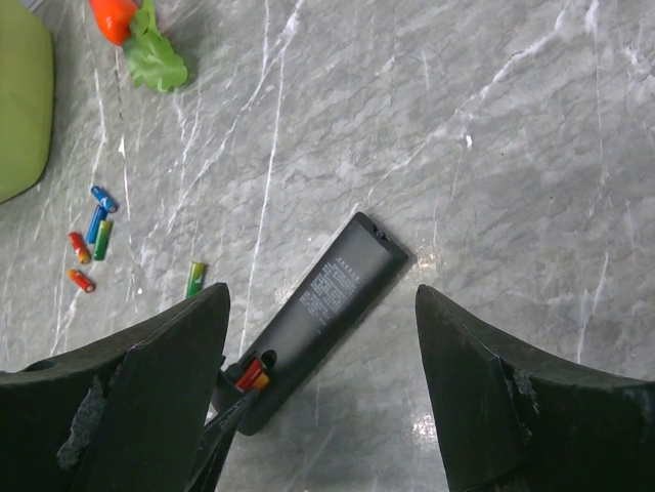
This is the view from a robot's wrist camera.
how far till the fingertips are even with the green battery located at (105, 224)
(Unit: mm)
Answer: That'd be 204 millimeters.
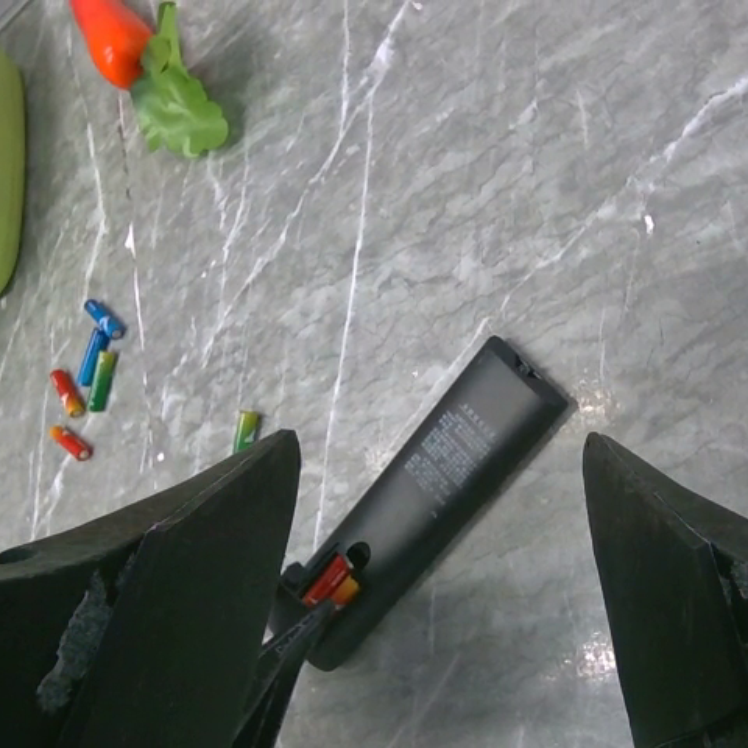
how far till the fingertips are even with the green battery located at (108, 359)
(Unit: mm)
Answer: That'd be 197 millimeters.
